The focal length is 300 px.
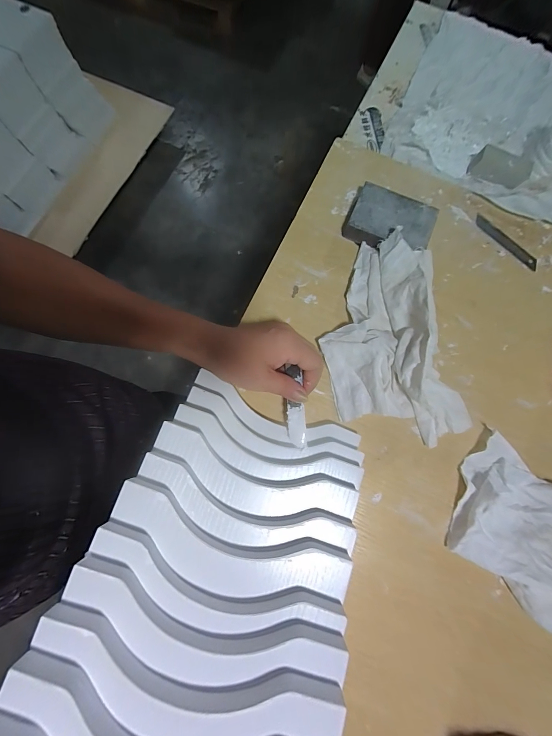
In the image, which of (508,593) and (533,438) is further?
(533,438)

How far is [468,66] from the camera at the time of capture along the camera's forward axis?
18.11 inches

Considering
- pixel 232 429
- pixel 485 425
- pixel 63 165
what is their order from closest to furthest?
pixel 232 429, pixel 485 425, pixel 63 165

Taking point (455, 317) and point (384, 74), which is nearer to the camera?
point (455, 317)

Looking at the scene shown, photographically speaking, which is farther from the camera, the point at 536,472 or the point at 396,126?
the point at 396,126

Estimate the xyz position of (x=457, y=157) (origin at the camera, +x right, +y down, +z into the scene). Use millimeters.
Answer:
(252, -293, 422)

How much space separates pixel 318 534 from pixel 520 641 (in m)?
0.261

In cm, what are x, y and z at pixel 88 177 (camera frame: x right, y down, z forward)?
(-80.0, -81.3, 129.7)

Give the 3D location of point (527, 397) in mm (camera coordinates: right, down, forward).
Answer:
(293, 34, 355)

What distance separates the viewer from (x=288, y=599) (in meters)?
0.228

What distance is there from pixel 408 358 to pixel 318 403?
0.108 m

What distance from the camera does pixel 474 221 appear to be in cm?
40.0

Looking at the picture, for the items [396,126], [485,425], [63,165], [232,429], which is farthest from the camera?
[63,165]

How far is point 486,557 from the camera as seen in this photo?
0.299m

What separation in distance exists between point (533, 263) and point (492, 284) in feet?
0.210

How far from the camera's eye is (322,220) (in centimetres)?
39.6

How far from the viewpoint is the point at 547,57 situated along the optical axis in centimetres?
46.0

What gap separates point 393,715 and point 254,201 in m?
1.600

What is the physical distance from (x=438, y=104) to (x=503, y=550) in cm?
56.8

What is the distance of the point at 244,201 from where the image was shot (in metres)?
1.436

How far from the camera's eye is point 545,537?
0.301 metres

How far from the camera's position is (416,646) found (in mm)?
309

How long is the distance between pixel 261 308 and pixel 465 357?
0.253 metres
